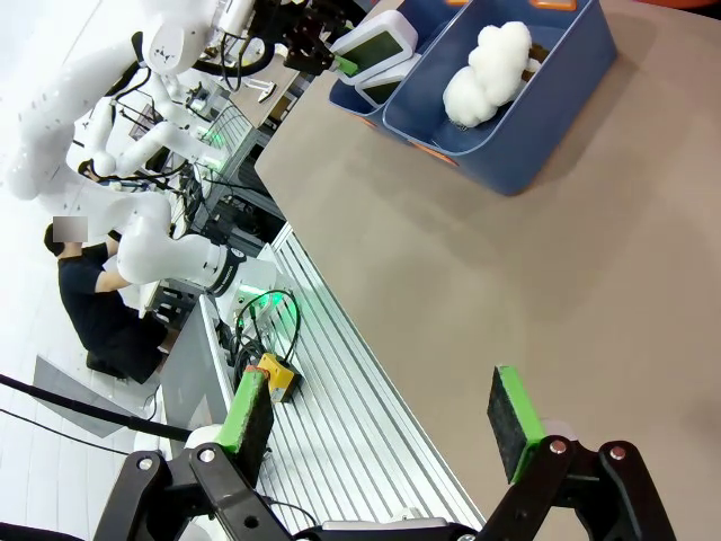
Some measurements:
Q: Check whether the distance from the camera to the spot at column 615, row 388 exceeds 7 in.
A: yes
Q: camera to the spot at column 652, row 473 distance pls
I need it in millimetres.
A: approximately 226 mm
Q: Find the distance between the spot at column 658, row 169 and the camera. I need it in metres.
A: approximately 0.303 m
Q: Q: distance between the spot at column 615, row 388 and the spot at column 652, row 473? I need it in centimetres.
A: approximately 7.9 cm
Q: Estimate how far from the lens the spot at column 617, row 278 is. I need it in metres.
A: approximately 0.307 m
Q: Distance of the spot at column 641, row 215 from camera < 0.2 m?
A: no
